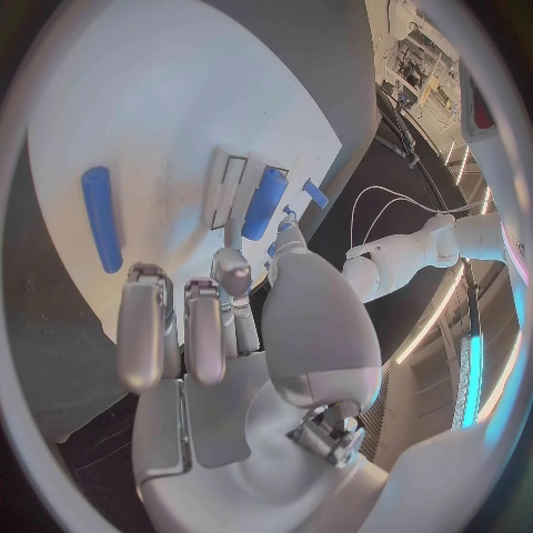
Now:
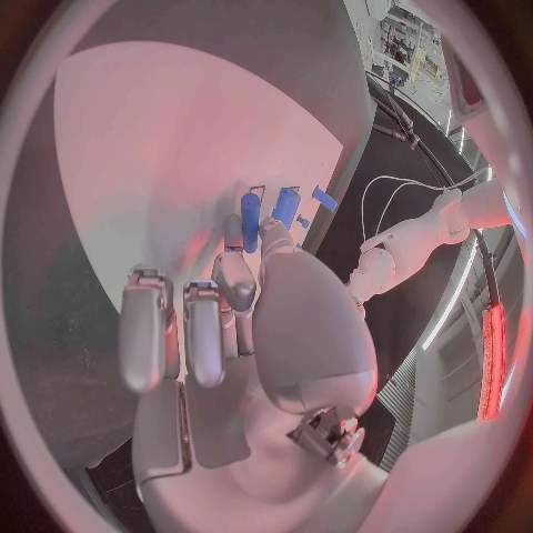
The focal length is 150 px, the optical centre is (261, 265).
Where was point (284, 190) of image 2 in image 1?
[270, 169]
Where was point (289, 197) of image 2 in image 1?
[275, 178]
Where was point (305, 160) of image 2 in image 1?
[300, 146]
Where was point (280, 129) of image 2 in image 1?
[274, 102]
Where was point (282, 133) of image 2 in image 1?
[276, 108]
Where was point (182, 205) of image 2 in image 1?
[147, 165]
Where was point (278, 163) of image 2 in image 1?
[267, 140]
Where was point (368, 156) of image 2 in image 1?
[365, 164]
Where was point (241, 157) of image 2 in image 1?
[223, 121]
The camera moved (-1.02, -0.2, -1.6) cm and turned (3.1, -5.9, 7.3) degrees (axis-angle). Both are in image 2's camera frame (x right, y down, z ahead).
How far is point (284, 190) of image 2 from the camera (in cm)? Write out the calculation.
Same point in image 1: (270, 169)
Lens distortion: too large to triangulate
Estimated depth ≈ 13.8 cm
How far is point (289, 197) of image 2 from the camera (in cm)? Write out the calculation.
Same point in image 1: (275, 178)
Lens distortion: too large to triangulate
Estimated depth ≈ 13.7 cm
